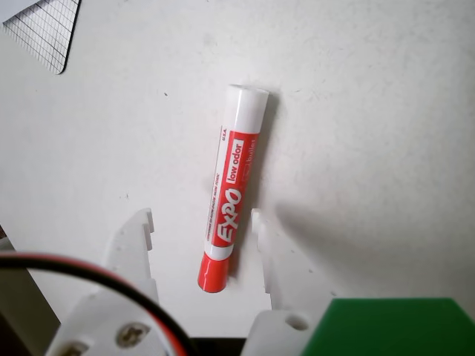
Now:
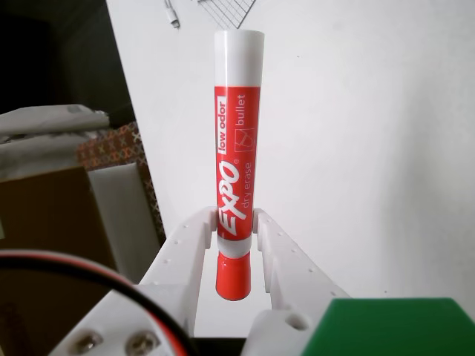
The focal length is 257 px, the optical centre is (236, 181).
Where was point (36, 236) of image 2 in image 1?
out of view
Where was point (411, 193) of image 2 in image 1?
[359, 280]
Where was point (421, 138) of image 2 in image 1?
[358, 204]
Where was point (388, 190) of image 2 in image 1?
[327, 277]
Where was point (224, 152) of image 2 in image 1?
moved
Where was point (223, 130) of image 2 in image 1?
moved
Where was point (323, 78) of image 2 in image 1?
[196, 125]
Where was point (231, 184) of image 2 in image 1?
moved
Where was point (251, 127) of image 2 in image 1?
moved
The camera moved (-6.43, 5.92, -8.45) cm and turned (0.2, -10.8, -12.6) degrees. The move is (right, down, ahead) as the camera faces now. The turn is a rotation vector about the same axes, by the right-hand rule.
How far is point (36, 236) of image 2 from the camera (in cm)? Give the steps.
Match in image 1: out of view, so can't triangulate
Estimated depth: about 54.7 cm
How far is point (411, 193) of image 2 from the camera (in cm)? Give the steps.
Match in image 1: (359, 280)
Lens distortion: small
With the camera's turn undone = (359, 280) rotated by (-0.2, 10.8, 12.6) degrees = (396, 325)
Shift in y = 325 - 193 = 132 px
Pixels from centre = 325 - 181 = 144 px
Depth = (focal length * move down - pixels from centre * move ahead) / shift = (257 * 5.92 - 144 * (-8.45)) / 132 = (1521.44 - (-1216.8)) / 132 = 2738.24 / 132 = 20.7 cm
